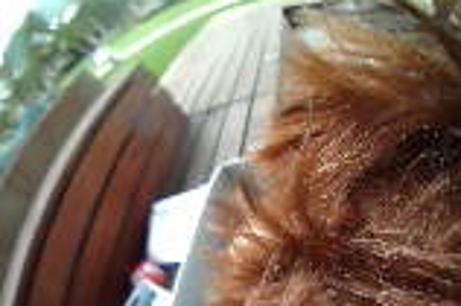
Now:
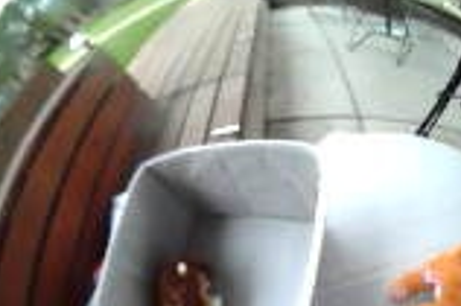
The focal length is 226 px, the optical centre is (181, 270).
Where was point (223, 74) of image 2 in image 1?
[253, 94]
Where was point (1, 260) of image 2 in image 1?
[42, 255]
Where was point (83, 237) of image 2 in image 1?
[121, 240]
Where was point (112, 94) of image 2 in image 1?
[151, 105]
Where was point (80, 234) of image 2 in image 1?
[119, 237]
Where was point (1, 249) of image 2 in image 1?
[43, 244]
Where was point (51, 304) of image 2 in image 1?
[86, 302]
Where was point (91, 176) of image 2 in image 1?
[132, 182]
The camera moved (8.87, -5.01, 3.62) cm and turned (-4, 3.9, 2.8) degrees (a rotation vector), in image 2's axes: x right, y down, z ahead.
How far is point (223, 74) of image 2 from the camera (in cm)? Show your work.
Same point in image 1: (253, 94)
Lens distortion: too large to triangulate
Depth ≈ 105.5 cm
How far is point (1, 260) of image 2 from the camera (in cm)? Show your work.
Same point in image 1: (42, 255)
Lens distortion: too large to triangulate
Depth ≈ 74.0 cm
